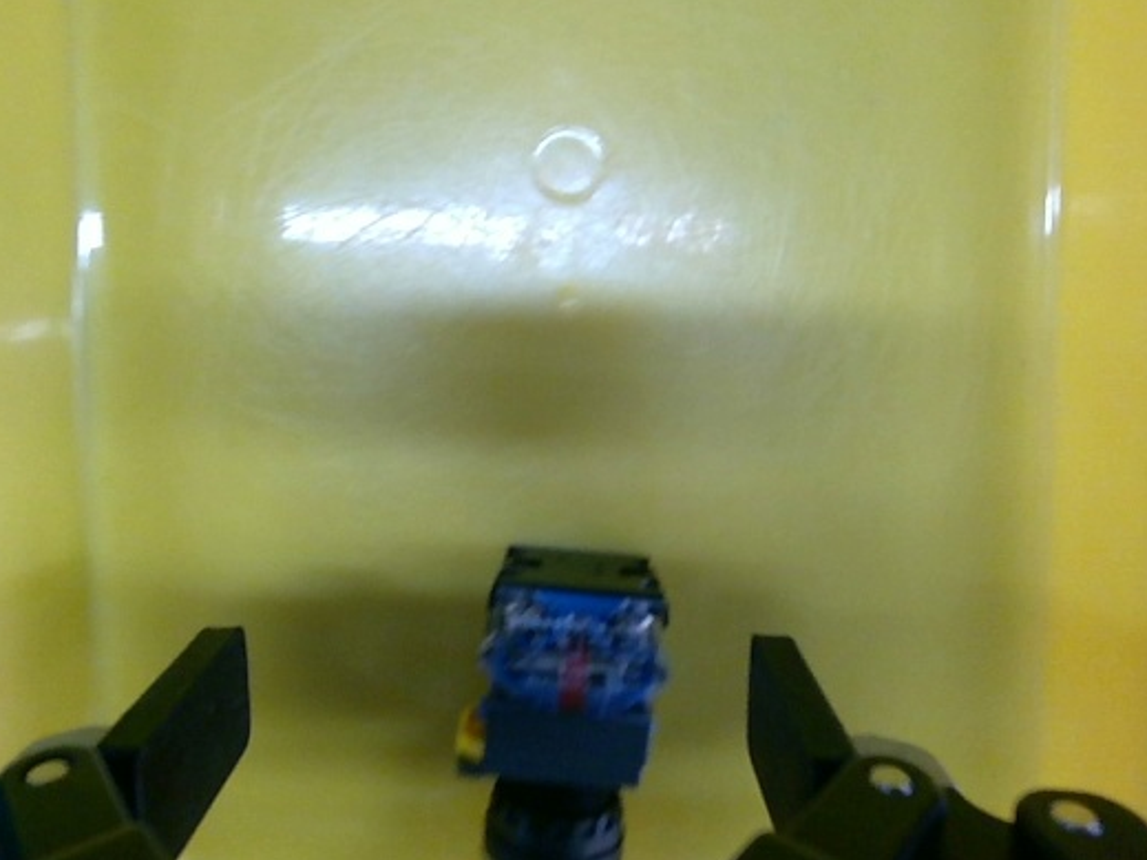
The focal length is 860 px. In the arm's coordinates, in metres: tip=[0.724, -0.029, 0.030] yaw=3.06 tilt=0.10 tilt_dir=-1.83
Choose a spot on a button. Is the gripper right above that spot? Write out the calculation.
Button: pixel (569, 684)
Going straight down, the gripper lands at: (507, 643)
Offset right in the picture ≈ 0.013 m
Offset up in the picture ≈ -0.008 m
Picture right, in the arm's axes = (cos(yaw), sin(yaw)) = (cos(3.06), sin(3.06)) = (-0.997, 0.082)
Picture up, in the arm's axes = (-sin(yaw), cos(yaw)) = (-0.082, -0.997)
Move = offset right × picture right + offset up × picture up = 0.013 × (-0.997, 0.082) + (-0.008) × (-0.082, -0.997) = (-0.012, 0.009) m
Goal = tip + move = (0.724, -0.029) + (-0.012, 0.009) = (0.712, -0.020) m
Length of the move = √((-0.012)² + 0.009²) = 0.015 m
Lined up (within 0.02 m)? 0.015 < 0.02, so yes
